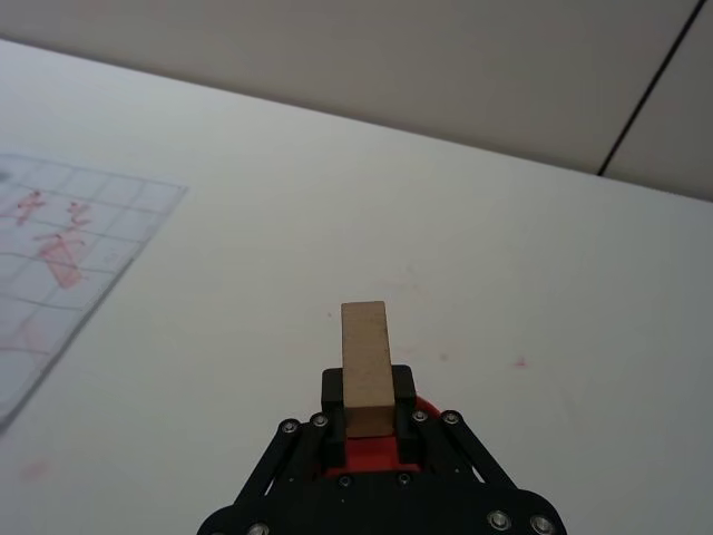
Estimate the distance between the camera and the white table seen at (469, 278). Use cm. around 28.9cm
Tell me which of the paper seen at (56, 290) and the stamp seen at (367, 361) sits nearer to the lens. the stamp
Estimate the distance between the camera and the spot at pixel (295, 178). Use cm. around 34.1cm
